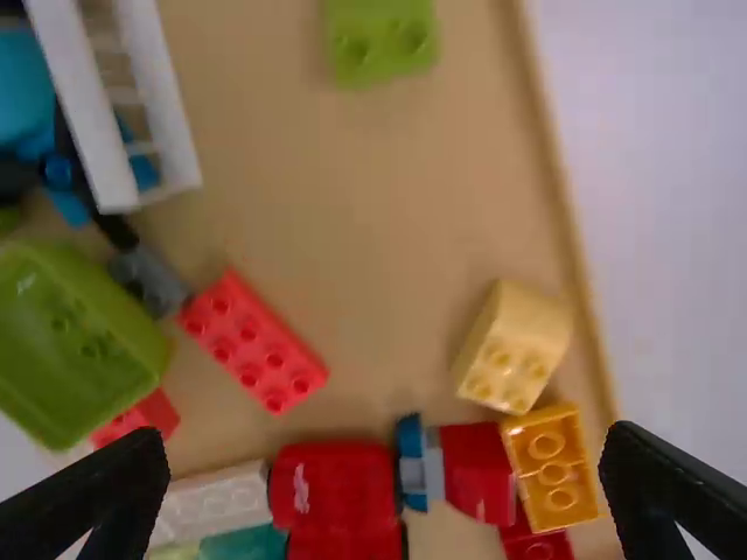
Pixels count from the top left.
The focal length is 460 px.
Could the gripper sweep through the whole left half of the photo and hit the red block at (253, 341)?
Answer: Yes.
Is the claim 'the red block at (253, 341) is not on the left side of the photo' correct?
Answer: No.
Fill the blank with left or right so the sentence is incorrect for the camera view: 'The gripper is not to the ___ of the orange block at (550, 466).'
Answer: Left.
